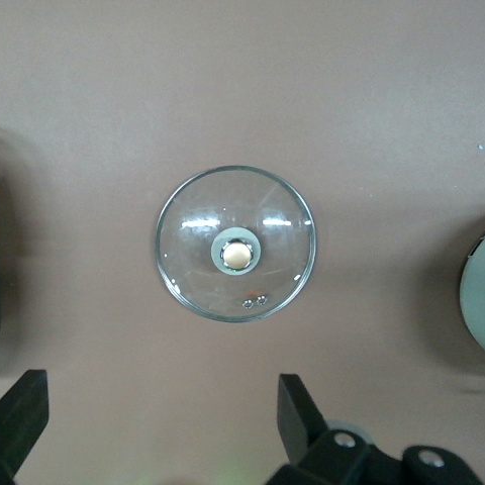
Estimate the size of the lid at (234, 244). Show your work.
True span ≈ 24.0 cm
Edges: (156, 244), (315, 244)
Span in the image = 315 - 156 = 159 px
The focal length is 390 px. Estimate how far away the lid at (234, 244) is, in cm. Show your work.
Distance from the camera = focal length * true span / span in the image = 390 * 24.0 / 159 = 58.9 cm
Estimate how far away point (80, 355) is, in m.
0.646
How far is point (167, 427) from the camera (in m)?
0.662
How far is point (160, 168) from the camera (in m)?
0.579
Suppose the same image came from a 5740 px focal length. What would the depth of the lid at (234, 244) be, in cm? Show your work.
Distance from the camera = focal length * true span / span in the image = 5740 * 24.0 / 159 = 866.4 cm
